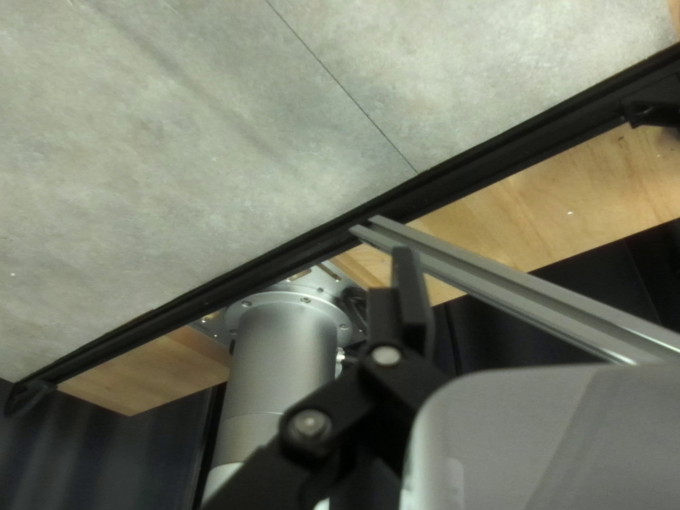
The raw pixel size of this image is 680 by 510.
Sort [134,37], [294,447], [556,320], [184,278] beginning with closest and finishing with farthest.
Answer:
[294,447], [556,320], [134,37], [184,278]

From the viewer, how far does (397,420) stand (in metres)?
0.082

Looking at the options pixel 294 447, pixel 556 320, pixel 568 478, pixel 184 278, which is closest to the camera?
pixel 568 478

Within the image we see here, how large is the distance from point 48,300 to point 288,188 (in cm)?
29.7

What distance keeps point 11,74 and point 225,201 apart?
0.152m

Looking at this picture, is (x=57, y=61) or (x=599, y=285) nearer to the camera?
(x=57, y=61)

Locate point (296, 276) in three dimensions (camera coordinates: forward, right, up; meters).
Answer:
(0.453, -0.039, -0.019)

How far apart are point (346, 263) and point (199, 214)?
12.5 cm

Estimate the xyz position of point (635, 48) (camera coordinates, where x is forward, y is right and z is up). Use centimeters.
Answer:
(27.2, 15.8, 11.1)

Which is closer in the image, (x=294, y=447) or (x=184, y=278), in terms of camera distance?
(x=294, y=447)

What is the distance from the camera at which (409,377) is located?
101 millimetres

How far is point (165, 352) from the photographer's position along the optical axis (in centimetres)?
57.4

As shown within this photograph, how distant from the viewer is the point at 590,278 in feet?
1.776

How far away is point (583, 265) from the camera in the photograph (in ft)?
1.806

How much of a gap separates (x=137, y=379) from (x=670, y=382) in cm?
64.8

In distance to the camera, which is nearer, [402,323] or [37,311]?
[402,323]

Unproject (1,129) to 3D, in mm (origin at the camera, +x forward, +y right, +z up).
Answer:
(342, -226, 84)

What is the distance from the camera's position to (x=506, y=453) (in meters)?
0.070

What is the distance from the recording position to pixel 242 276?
44.2 centimetres

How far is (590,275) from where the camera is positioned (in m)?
0.542

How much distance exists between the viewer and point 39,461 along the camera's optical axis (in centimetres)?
73.3

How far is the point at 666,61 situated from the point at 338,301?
308 mm

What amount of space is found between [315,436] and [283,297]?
1.220 feet
